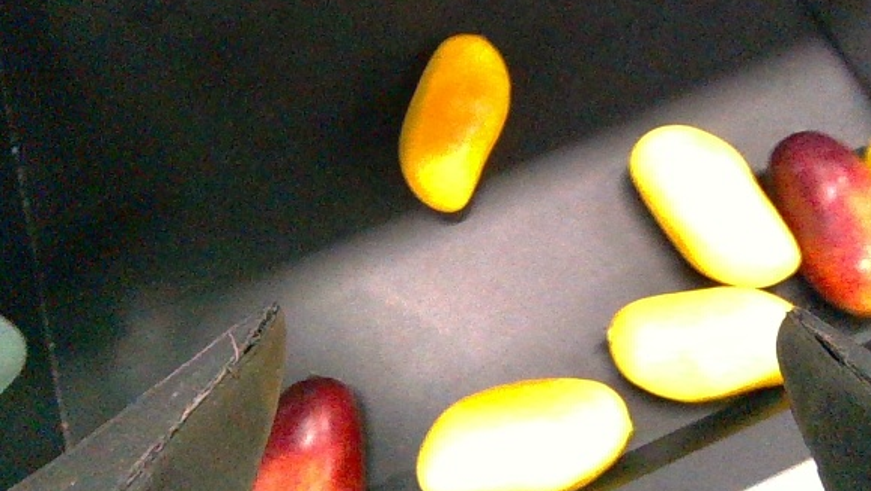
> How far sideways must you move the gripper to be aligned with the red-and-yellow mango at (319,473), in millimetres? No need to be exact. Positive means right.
-85
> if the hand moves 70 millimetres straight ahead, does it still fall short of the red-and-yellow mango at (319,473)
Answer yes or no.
Yes.
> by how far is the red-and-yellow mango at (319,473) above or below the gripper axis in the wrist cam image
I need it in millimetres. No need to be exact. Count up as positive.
-188
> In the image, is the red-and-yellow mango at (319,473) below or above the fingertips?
Below.
